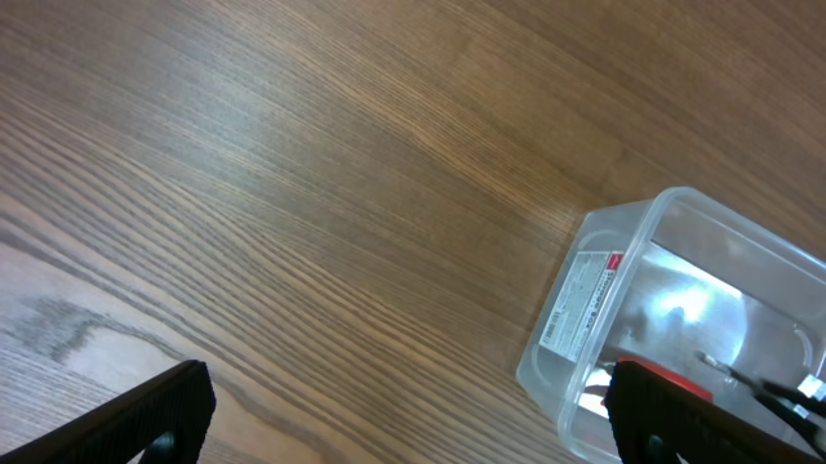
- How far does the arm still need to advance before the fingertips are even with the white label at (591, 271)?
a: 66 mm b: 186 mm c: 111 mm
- b
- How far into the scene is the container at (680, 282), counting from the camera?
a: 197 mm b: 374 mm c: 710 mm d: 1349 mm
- b
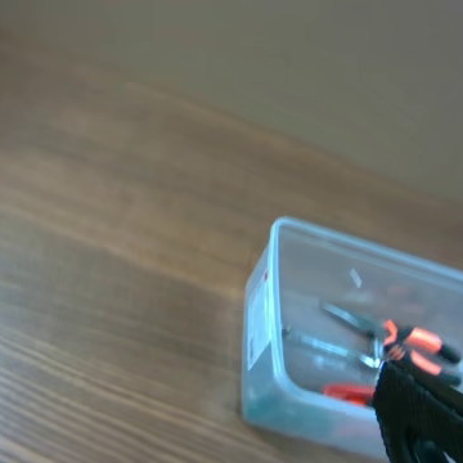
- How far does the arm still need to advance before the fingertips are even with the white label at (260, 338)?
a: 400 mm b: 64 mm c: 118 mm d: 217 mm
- d
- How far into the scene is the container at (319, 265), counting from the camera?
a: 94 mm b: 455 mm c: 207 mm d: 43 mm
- b
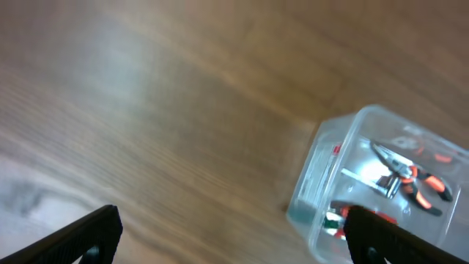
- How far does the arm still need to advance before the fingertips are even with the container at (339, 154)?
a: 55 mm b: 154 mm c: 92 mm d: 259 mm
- b
